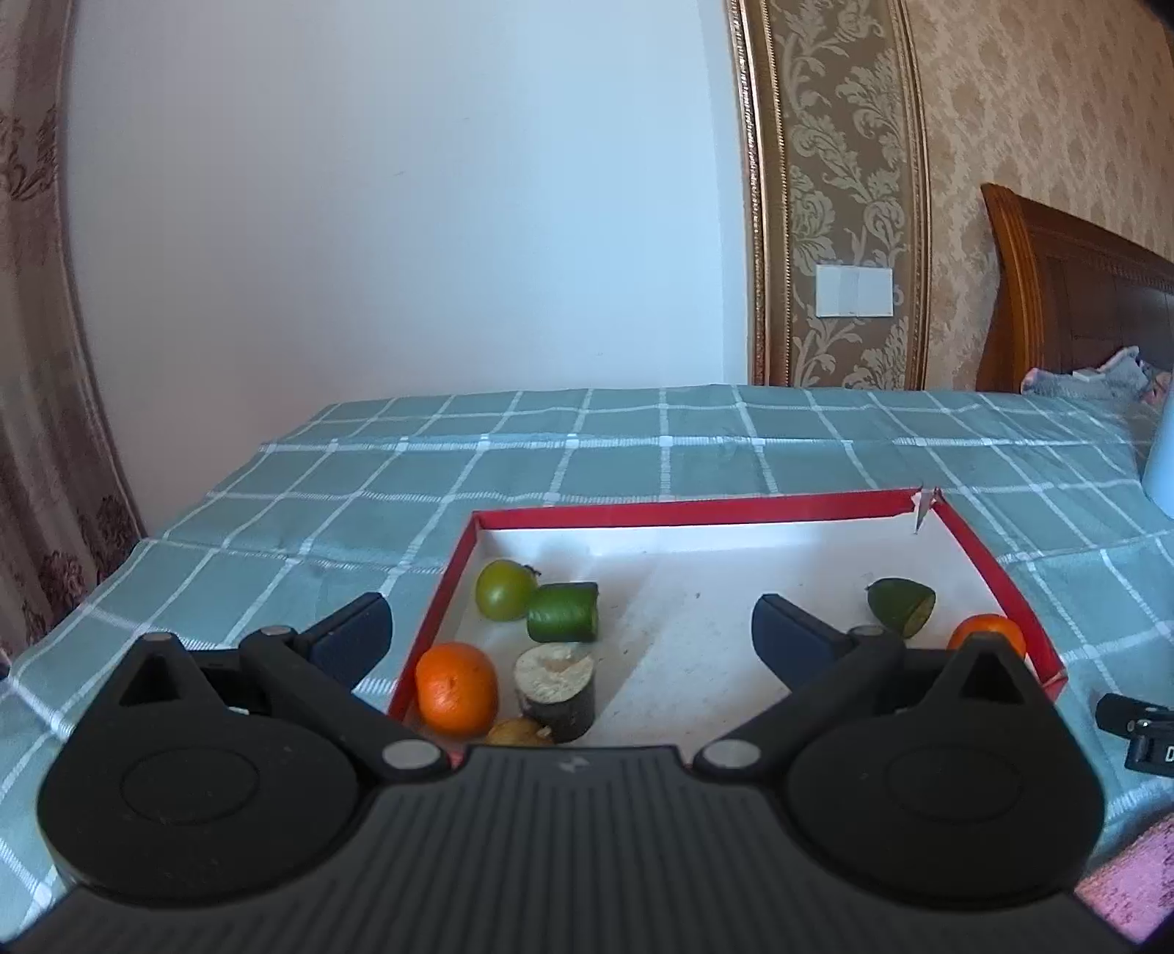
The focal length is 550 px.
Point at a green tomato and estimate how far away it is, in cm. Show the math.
Position in the image: (505, 589)
Edges: (490, 619), (515, 562)
Span in the image = sqrt((515 - 490)^2 + (619 - 562)^2) = 62 px
Actual span ≈ 3.4 cm
Distance from the camera = focal length * actual span / span in the image = 550 * 3.4 / 62 = 30.2 cm
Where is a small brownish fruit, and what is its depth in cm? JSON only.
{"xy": [519, 732], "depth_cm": 19.9}
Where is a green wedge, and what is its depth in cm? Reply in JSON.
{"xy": [901, 606], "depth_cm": 24.2}
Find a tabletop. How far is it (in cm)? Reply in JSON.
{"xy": [661, 456], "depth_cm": 49.1}
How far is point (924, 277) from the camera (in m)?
0.829
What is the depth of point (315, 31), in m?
0.608
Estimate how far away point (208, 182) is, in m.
0.674
